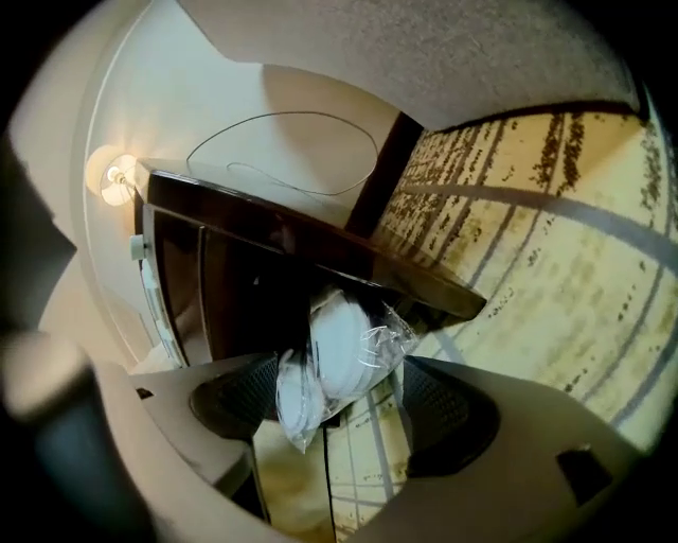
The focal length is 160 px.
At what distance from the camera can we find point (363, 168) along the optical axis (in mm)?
523

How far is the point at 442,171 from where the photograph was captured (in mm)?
305

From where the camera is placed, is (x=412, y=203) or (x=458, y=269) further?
(x=412, y=203)

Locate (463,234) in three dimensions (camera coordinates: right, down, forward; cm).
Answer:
(20.2, -6.8, 21.9)

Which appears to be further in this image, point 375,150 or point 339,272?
point 375,150

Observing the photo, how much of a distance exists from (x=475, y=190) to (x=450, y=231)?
8.7cm

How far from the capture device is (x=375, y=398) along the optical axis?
272mm

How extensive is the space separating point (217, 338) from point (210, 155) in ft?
2.330

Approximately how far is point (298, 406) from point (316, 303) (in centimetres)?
19.5

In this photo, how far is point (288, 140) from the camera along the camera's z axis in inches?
17.99

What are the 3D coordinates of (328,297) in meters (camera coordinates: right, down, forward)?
(-0.012, 0.024, 0.175)

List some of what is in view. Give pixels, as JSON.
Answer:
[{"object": "wrapped slippers", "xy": [345, 350]}]

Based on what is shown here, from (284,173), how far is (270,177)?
5.4 centimetres

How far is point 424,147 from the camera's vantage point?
1.348 ft

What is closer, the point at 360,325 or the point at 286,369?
the point at 360,325

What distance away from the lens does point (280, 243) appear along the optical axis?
0.355 feet

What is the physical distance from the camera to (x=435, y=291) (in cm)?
14.0

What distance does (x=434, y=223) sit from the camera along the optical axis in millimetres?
294
